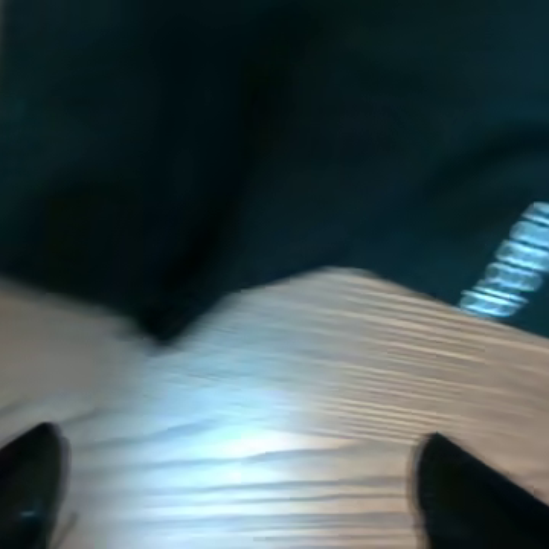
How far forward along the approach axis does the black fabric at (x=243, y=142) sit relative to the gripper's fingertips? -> Roughly 11.1 cm.
